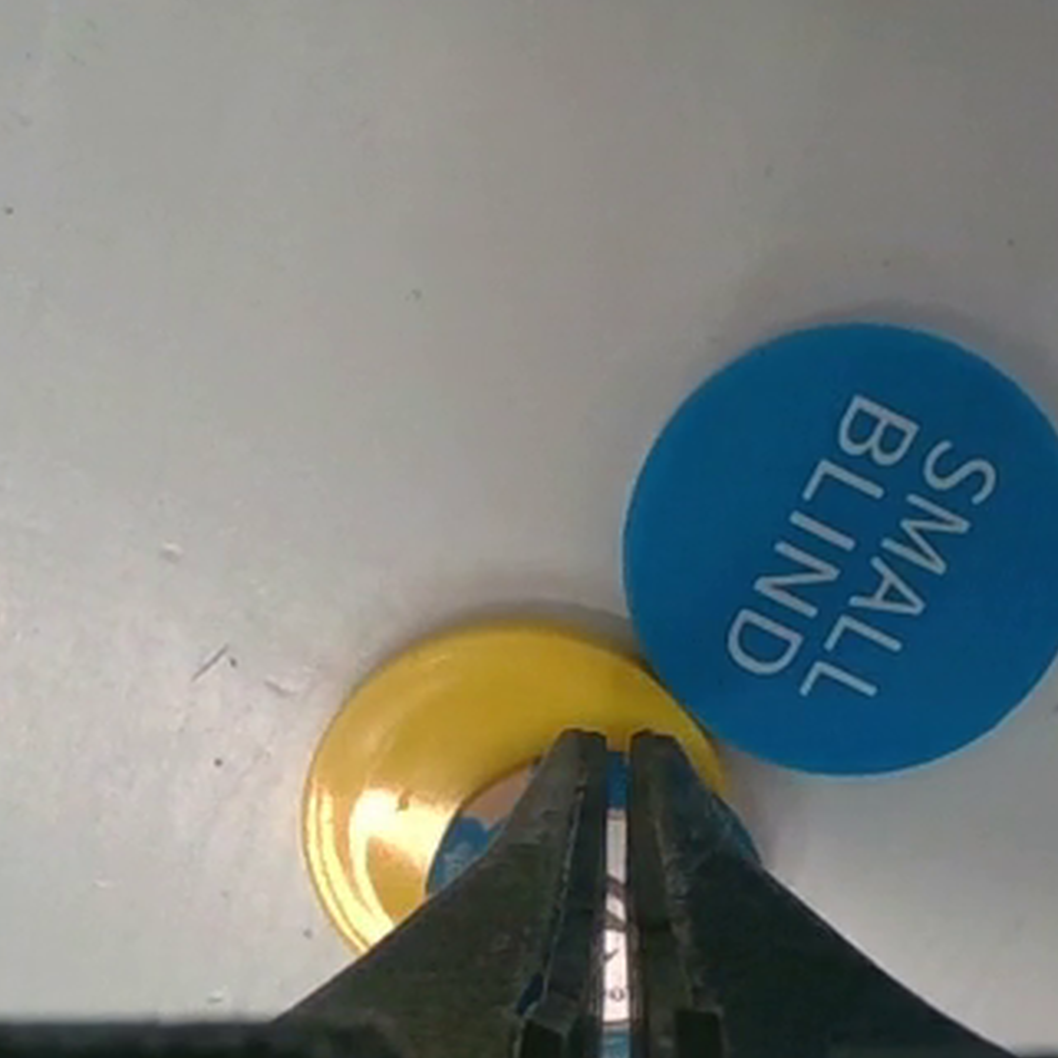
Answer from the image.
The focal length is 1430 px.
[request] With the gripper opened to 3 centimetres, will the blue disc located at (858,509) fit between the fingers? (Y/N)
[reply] N
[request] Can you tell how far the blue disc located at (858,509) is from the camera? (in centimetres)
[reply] 15.2 centimetres
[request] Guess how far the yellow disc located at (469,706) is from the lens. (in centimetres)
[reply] 16.0 centimetres
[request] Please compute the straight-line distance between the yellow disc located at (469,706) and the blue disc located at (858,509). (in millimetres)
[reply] 48 millimetres
